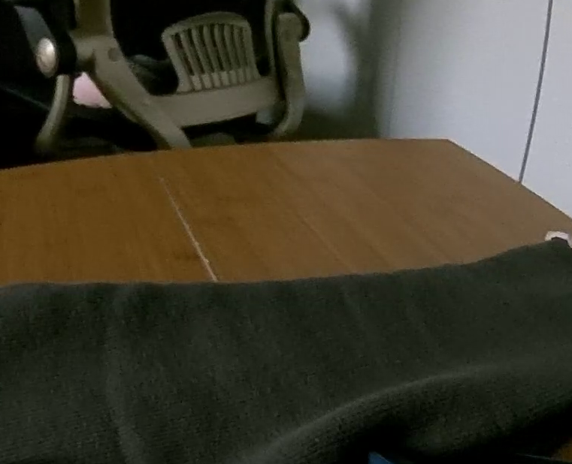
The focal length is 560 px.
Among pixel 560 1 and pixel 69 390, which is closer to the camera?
pixel 69 390

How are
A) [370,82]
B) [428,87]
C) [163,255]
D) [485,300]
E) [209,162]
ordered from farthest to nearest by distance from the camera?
1. [370,82]
2. [428,87]
3. [209,162]
4. [163,255]
5. [485,300]

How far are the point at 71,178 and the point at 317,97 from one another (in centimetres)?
112.7

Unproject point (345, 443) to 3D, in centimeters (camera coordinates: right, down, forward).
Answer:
(1.7, 5.5, 14.1)

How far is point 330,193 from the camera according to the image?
1.155 ft

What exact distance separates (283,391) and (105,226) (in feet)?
0.524

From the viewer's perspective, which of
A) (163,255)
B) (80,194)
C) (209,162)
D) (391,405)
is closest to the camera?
(391,405)

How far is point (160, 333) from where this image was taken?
0.605 ft

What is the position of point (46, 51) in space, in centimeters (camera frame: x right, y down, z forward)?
(-31.0, -25.5, 68.7)

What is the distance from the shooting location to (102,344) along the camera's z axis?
6.97 inches

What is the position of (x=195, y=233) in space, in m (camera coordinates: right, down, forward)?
(-0.047, 0.000, 0.289)

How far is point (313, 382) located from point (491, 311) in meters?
0.083

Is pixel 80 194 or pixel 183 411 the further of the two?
pixel 80 194

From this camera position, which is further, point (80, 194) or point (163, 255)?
point (80, 194)

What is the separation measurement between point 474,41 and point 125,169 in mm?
733

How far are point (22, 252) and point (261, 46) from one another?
82.2cm

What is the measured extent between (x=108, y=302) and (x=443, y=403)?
4.63 inches

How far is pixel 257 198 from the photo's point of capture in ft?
1.092

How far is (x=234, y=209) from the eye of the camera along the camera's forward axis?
12.48 inches

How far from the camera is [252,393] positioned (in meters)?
0.169

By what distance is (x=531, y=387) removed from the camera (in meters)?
0.170

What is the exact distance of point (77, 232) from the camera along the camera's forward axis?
0.281m

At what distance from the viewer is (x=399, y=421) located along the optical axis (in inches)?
5.88
